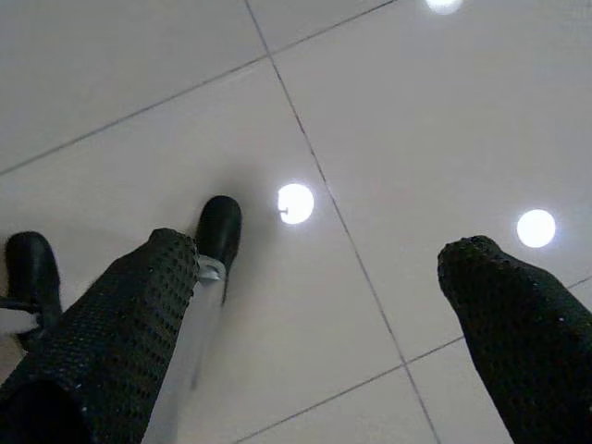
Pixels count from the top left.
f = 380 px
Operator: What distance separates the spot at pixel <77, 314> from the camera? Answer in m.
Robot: I'd say 0.063 meters.
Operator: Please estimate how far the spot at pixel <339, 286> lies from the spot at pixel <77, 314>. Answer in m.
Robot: Close to 0.597 meters.
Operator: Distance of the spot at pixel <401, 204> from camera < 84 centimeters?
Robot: yes
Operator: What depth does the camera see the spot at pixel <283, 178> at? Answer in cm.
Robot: Its depth is about 62.6 centimeters.
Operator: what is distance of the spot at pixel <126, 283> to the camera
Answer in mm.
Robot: 71 millimeters, roughly.
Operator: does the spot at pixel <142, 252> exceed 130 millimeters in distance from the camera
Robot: no
